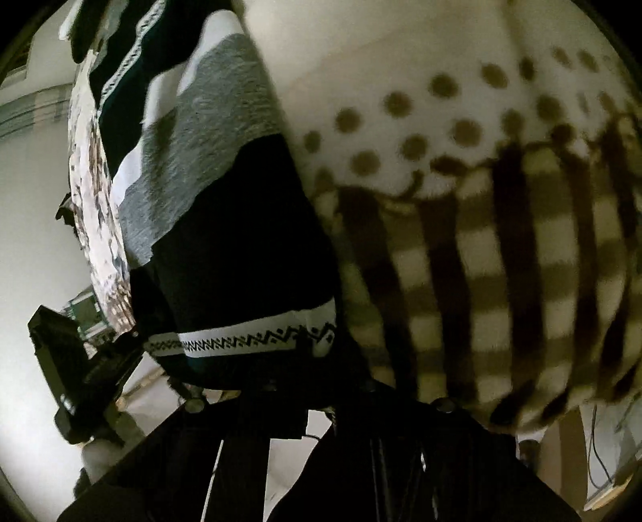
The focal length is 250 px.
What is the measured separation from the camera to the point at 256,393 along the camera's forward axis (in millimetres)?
78

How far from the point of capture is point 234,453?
0.05 meters

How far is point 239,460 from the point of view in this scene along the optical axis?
0.05 m

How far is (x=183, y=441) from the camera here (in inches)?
2.14

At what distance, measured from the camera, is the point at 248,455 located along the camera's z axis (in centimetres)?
5.3

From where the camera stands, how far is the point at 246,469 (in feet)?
0.16

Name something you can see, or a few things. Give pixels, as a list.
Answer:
- box (567, 461)
- blanket (481, 200)
